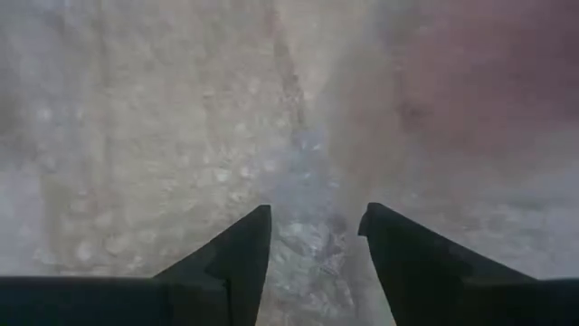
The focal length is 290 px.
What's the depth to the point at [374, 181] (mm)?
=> 125
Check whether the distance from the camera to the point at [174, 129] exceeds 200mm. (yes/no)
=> No.
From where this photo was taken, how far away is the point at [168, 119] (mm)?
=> 114
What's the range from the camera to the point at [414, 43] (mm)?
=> 149
